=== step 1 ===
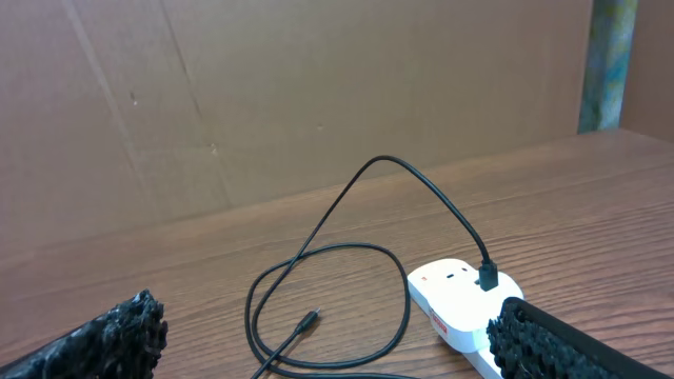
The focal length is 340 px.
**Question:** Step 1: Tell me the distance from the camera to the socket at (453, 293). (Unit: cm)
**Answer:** About 27.3 centimetres.

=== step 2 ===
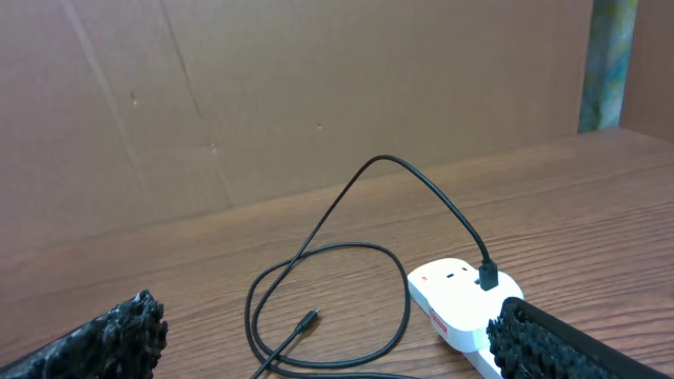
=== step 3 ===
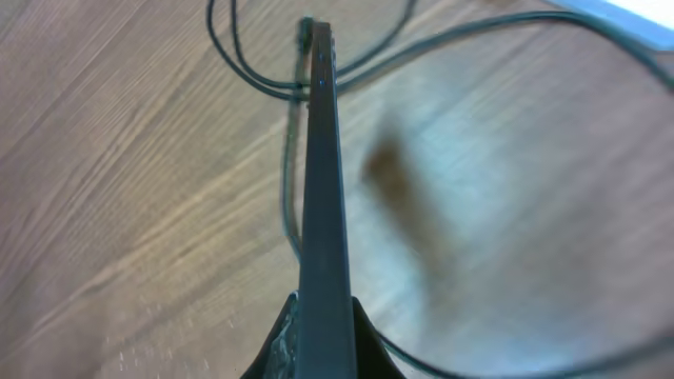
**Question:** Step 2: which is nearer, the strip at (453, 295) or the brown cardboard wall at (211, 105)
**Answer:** The strip is nearer.

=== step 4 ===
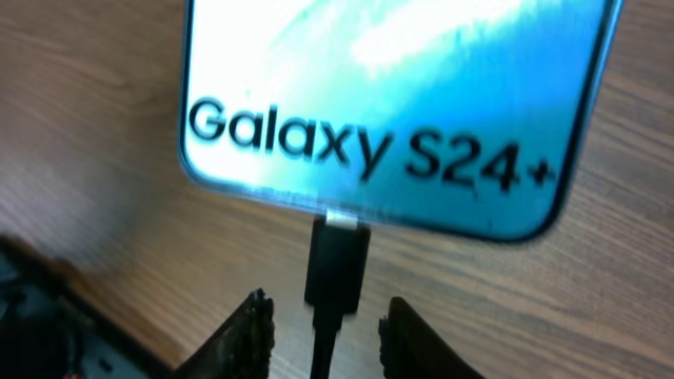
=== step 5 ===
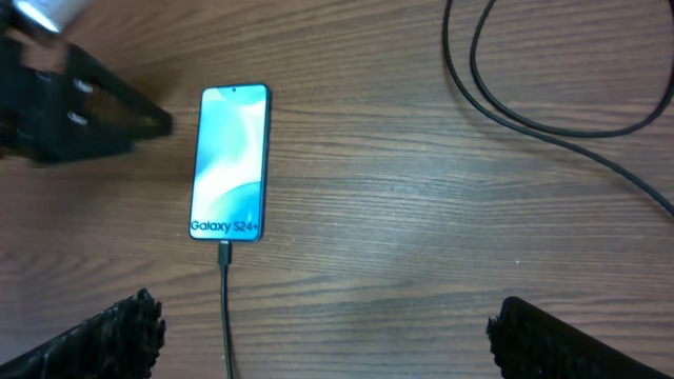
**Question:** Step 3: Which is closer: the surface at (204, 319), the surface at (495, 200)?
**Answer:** Going with the surface at (495, 200).

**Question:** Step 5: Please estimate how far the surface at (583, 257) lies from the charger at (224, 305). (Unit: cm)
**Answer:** About 31.6 centimetres, straight-line.

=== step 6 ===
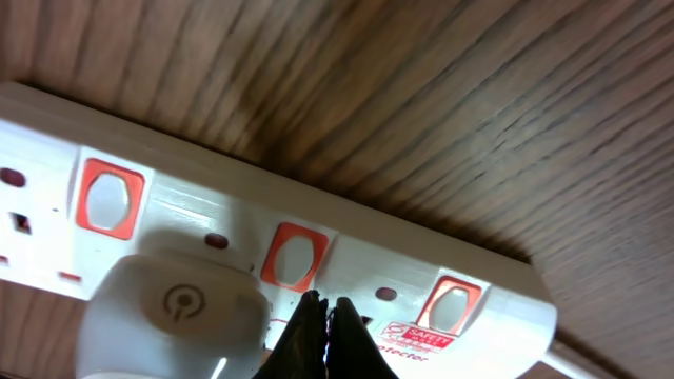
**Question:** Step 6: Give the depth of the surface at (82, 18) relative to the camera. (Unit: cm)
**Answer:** About 8.7 centimetres.

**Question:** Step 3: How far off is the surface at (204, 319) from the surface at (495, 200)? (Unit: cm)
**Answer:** ~25.1 centimetres

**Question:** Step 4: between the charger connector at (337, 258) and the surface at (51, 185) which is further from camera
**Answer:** That's the surface at (51, 185).

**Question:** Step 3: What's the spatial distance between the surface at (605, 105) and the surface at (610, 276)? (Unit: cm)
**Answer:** It comes to 10.4 centimetres.

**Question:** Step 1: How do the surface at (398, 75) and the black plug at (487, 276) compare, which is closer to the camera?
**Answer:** Looks like the black plug at (487, 276).

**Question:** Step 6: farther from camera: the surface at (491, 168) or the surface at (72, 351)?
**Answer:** I think the surface at (72, 351).

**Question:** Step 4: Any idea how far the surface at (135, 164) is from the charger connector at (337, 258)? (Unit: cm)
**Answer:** My estimate is 32.1 centimetres.

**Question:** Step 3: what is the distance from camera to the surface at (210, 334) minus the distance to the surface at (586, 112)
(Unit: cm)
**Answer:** It's 7.6 centimetres deeper.

